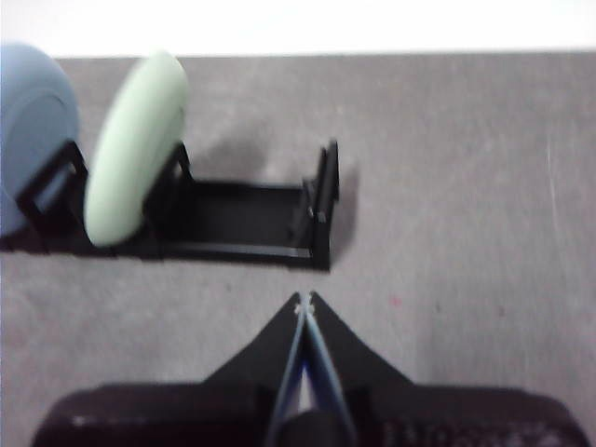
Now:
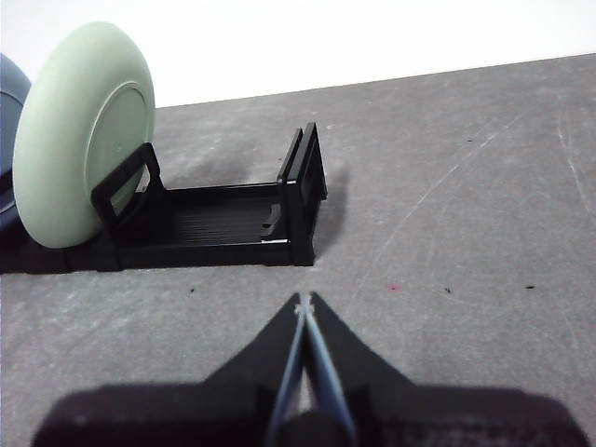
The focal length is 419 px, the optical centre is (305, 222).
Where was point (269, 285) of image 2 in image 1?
[293, 289]
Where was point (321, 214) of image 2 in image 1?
[335, 218]
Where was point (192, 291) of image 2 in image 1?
[228, 289]
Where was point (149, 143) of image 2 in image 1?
[182, 143]
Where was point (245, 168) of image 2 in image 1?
[262, 153]
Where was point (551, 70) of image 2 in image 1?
[552, 66]
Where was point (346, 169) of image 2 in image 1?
[357, 167]
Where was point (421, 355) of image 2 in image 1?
[414, 365]
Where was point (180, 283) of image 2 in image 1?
[217, 280]
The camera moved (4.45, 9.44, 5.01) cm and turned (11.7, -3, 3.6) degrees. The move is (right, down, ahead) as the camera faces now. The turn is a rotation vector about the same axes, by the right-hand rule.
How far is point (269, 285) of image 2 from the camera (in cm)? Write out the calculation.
In image 1: (293, 289)
Lens distortion: small
Without the rotation = (293, 289) rotated by (-11.7, 3, -3.6) degrees = (322, 381)
Disparity in y = 381 − 285 = 96 px
Pixels from centre = 381 − 222 = 159 px
Depth = (focal length × move down − pixels from centre × move ahead) ÷ disparity = (419 × 9.44 − 159 × 5.01) ÷ 96 = (3955.36 − 796.59) ÷ 96 = 3158.77 ÷ 96 = 32.9 cm
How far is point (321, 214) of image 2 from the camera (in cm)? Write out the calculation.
In image 1: (335, 218)
Lens distortion: small
Without the rotation = (335, 218) rotated by (-11.7, 3, -3.6) degrees = (360, 302)
Disparity in y = 302 − 214 = 88 px
Pixels from centre = 302 − 222 = 80 px
Depth = (focal length × move down − pixels from centre × move ahead) ÷ disparity = (419 × 9.44 − 80 × 5.01) ÷ 88 = (3955.36 − 400.8) ÷ 88 = 3554.56 ÷ 88 = 40.4 cm
